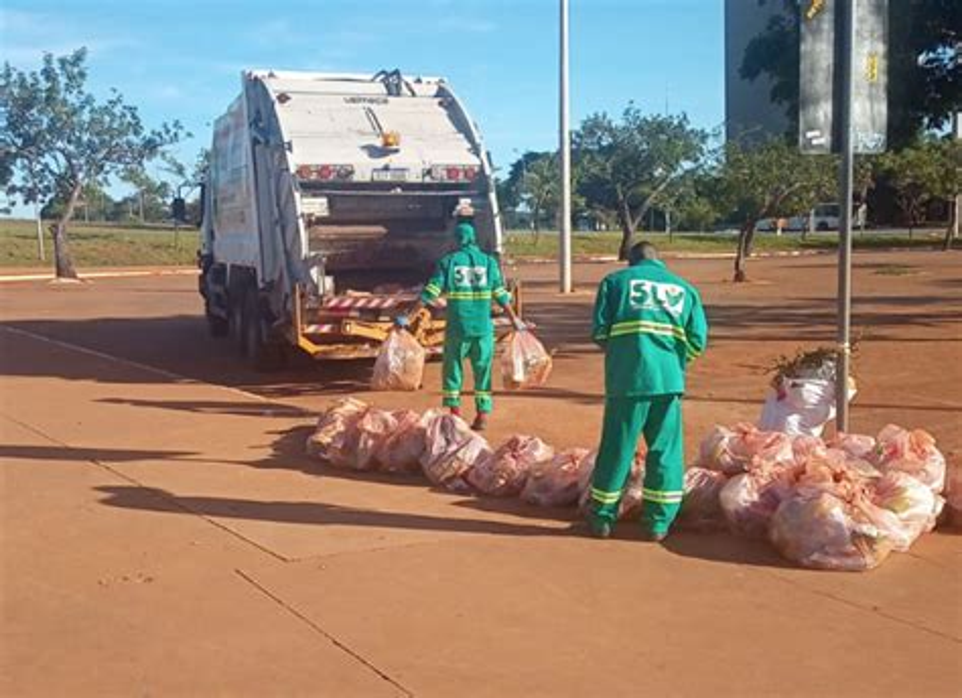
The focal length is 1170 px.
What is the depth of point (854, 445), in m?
6.504
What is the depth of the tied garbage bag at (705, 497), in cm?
613.3
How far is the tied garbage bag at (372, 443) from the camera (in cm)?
753.9
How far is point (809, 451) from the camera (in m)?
6.254
